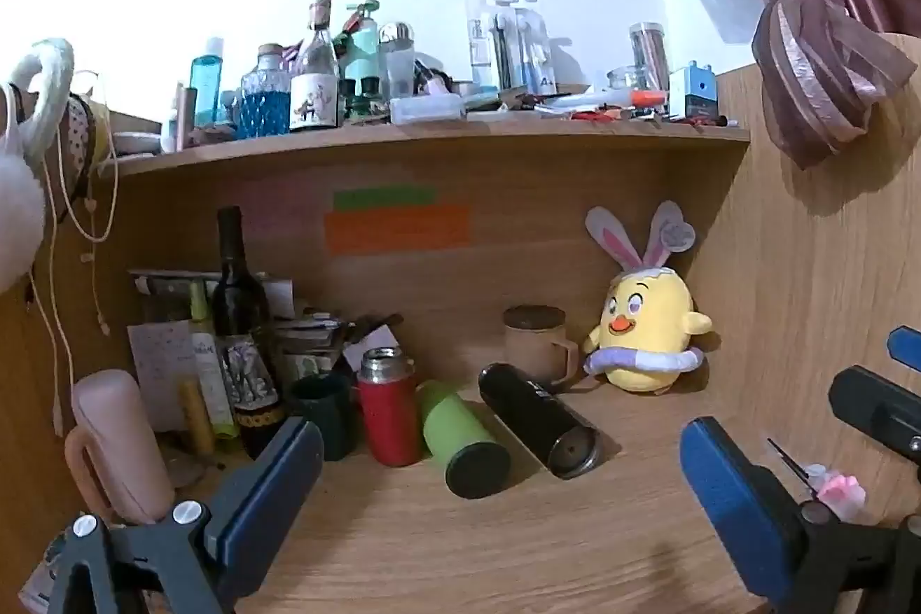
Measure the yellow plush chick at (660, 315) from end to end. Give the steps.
Physical span ≈ 17.5 cm
Edge pixels: (625, 389), (679, 276)
Apparent span = √((679 − 625)² + (389 − 276)²) = 125 px
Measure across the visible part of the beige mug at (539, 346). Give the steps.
Physical span ≈ 9.9 cm
Edge pixels: (505, 348), (576, 344)
Apparent span = √((576 − 505)² + (348 − 344)²) = 71 px
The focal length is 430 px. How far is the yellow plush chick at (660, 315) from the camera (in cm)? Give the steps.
Depth = focal length × physical span / apparent span = 430 × 17.5 / 125 = 60.2 cm
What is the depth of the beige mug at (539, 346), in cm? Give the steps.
Depth = focal length × physical span / apparent span = 430 × 9.9 / 71 = 60.0 cm
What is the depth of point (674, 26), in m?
0.598
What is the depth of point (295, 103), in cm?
36.9
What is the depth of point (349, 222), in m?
0.581
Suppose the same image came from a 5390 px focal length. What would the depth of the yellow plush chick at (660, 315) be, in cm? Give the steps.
Depth = focal length × physical span / apparent span = 5390 × 17.5 / 125 = 754.6 cm
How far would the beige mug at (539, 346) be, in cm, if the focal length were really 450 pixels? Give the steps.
Depth = focal length × physical span / apparent span = 450 × 9.9 / 71 = 62.7 cm
